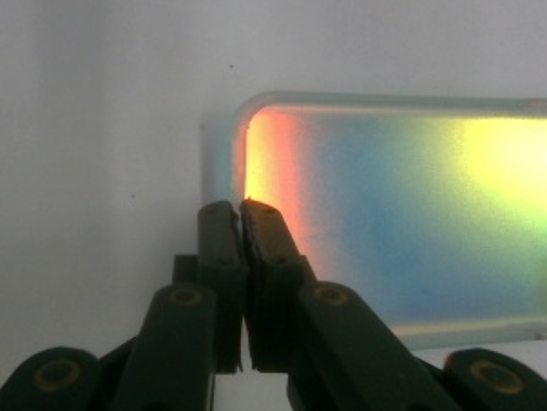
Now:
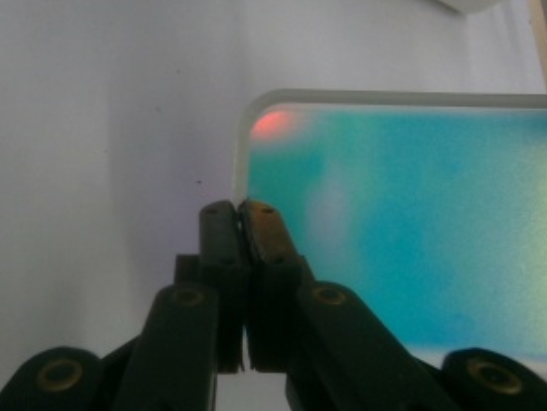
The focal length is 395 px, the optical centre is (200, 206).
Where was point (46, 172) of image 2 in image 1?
[84, 233]
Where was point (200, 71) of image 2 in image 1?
[281, 65]
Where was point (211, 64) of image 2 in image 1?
[298, 50]
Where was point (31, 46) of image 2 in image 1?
[58, 78]
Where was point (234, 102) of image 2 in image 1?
[333, 101]
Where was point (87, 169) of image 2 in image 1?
[131, 224]
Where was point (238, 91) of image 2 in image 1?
[340, 83]
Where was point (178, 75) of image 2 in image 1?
[249, 76]
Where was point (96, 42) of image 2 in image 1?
[137, 54]
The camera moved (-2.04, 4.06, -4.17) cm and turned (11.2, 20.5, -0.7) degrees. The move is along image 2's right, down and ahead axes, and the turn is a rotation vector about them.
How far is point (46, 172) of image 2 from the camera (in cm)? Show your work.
Match in image 1: (84, 233)
Lens distortion: small
With the camera's turn undone = (84, 233) rotated by (-11.2, -20.5, 0.7) degrees = (-106, 325)
Parallax in y = 325 - 172 = 153 px
Pixels from centre = 325 - 206 = 119 px
Depth = (focal length × move down - pixels from centre × move ahead) / parallax = (395 × 4.06 - 119 × (-4.17)) / 153 = (1603.7 - (-496.23)) / 153 = 2099.93 / 153 = 13.7 cm
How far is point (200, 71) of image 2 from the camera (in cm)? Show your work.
Match in image 1: (281, 65)
Lens distortion: small
With the camera's turn undone = (281, 65) rotated by (-11.2, -20.5, 0.7) degrees = (138, 149)
Parallax in y = 149 - 71 = 78 px
Pixels from centre = 149 - 206 = -57 px
Depth = (focal length × move down - pixels from centre × move ahead) / parallax = (395 × 4.06 - (-57) × (-4.17)) / 78 = (1603.7 - 237.69) / 78 = 1366.01 / 78 = 17.5 cm
